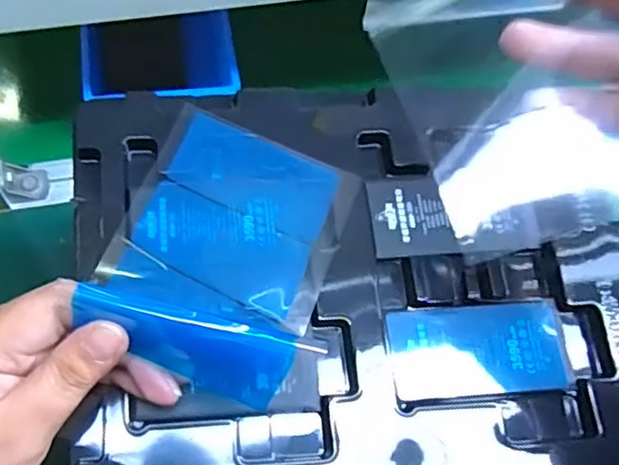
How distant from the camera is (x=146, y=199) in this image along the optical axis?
0.967 feet

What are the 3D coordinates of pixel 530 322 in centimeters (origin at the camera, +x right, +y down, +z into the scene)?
(10.6, 4.6, 31.5)

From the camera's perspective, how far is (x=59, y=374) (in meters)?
0.211

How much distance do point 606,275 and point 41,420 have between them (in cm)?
27.7

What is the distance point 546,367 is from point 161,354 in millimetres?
188

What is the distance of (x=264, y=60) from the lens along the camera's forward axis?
55.6 cm

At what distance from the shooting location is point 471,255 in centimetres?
32.7

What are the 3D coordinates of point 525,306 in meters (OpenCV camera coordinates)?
(0.104, 0.038, 0.319)

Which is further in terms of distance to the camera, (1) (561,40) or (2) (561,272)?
(2) (561,272)

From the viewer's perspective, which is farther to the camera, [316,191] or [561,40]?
[316,191]

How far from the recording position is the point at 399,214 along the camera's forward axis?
0.327m

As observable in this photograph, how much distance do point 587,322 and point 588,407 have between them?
0.043 meters

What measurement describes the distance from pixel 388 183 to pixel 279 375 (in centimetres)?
11.9

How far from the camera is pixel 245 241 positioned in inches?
11.92

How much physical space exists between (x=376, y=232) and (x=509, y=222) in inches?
2.78

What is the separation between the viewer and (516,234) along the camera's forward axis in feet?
1.092

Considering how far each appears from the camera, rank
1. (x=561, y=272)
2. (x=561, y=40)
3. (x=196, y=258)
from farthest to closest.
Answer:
(x=561, y=272)
(x=196, y=258)
(x=561, y=40)

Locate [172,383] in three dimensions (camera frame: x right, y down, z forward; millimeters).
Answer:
(-58, 63, 239)

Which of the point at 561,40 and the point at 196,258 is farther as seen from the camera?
the point at 196,258

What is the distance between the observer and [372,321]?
0.990 feet

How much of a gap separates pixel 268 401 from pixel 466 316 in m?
0.109

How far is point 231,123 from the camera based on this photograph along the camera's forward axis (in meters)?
0.317

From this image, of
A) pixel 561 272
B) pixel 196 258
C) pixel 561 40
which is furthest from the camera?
pixel 561 272
